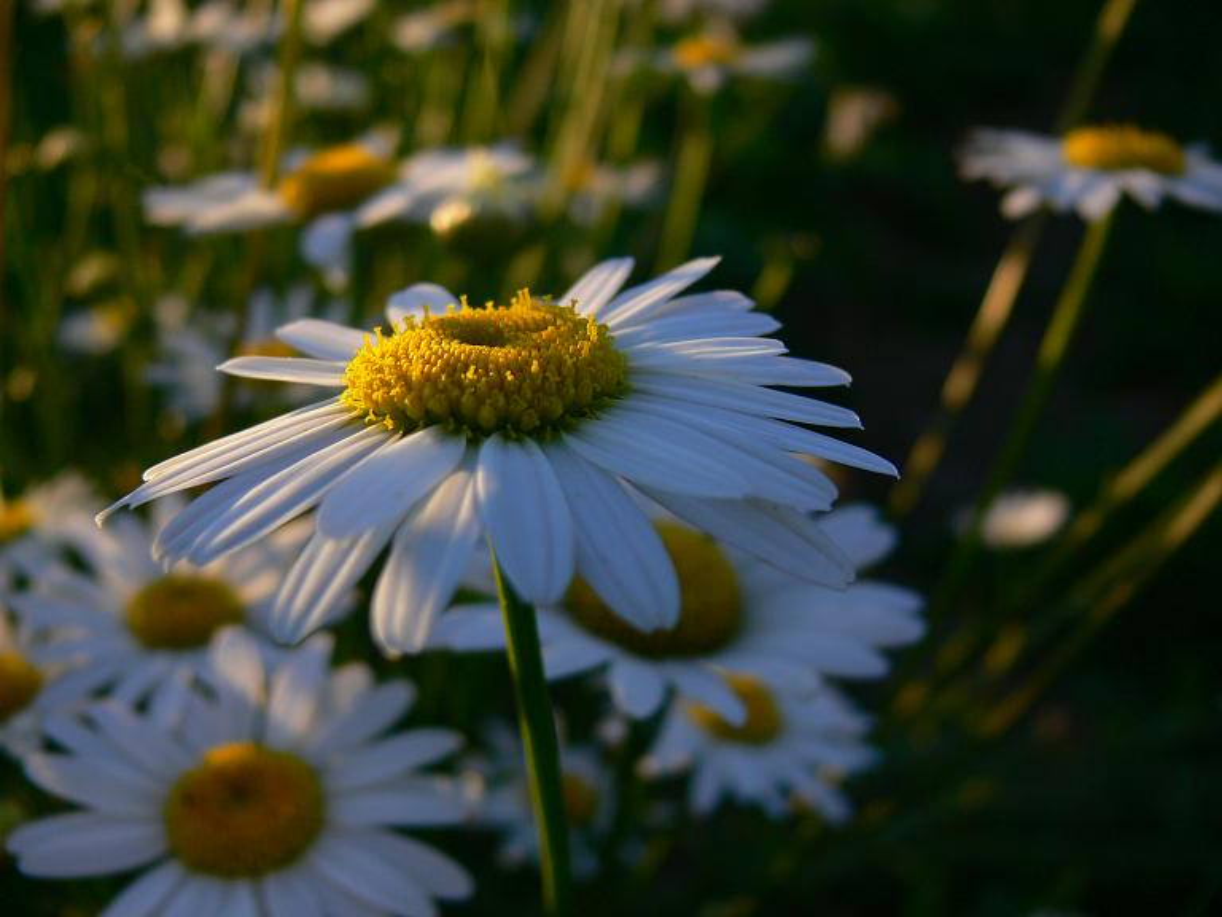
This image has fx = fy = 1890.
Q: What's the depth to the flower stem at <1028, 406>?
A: 17.3 centimetres
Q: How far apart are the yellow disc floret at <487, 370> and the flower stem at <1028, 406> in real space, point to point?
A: 7.6 centimetres
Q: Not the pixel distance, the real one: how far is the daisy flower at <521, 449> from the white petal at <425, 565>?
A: 1.1 centimetres
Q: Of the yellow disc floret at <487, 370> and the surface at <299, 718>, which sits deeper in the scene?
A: the surface at <299, 718>
